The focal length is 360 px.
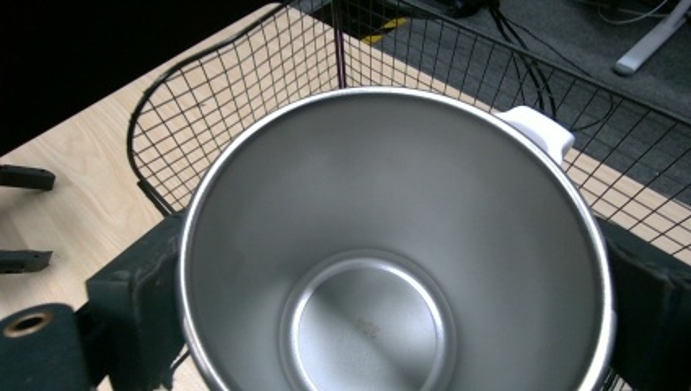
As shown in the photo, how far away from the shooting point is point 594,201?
330 millimetres

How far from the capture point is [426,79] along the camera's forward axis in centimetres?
43.7

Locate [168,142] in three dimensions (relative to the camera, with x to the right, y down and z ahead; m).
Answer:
(-0.201, -0.060, 0.402)

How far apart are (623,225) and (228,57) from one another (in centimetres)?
48.9

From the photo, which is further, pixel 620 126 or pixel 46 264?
pixel 620 126

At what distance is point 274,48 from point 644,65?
1.465 metres

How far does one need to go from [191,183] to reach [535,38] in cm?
153.2

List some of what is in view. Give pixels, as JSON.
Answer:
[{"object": "basket", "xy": [245, 90]}, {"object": "empty mug", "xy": [391, 269]}]

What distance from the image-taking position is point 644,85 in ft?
4.071

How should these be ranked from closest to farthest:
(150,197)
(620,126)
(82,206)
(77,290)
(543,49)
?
(150,197) → (77,290) → (82,206) → (620,126) → (543,49)

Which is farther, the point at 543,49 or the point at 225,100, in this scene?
the point at 543,49

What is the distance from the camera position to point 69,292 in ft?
1.026

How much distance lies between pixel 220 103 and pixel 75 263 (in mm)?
226

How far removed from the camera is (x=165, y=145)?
0.398 meters

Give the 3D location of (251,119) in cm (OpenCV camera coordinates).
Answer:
(-10.8, -8.8, 41.1)

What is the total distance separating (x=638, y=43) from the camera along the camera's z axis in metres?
1.296

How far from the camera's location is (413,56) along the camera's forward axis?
1.245 meters

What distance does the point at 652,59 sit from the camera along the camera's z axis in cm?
130.3
